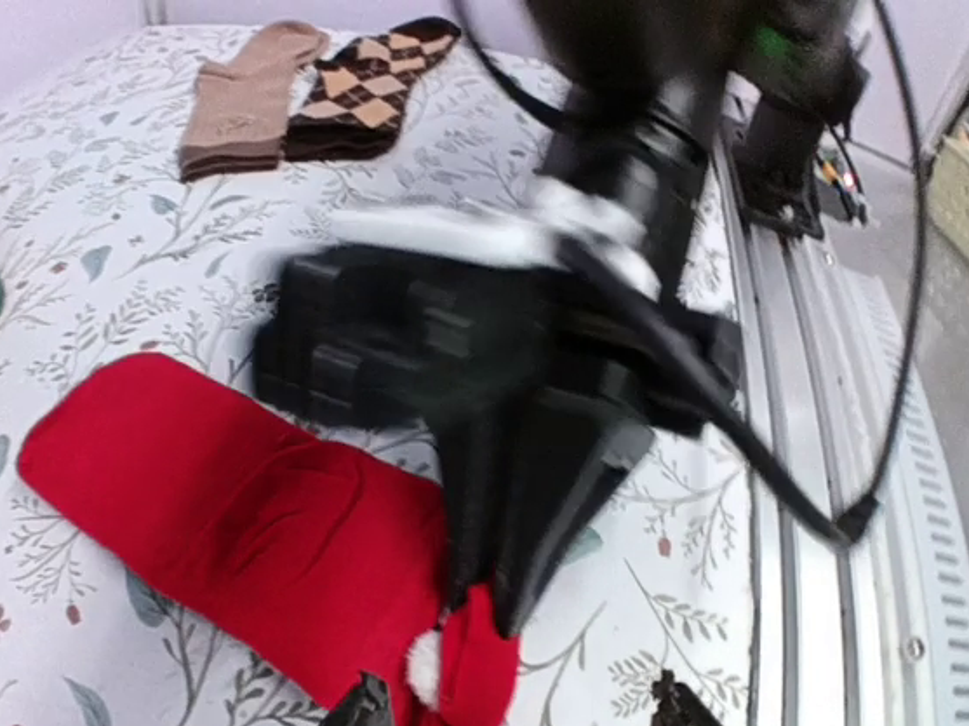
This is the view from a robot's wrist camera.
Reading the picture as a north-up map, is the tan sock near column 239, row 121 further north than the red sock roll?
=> yes
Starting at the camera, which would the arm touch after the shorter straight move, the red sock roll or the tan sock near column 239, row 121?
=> the red sock roll
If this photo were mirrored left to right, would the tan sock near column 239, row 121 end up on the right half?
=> yes
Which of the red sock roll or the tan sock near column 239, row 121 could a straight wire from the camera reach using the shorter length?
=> the red sock roll
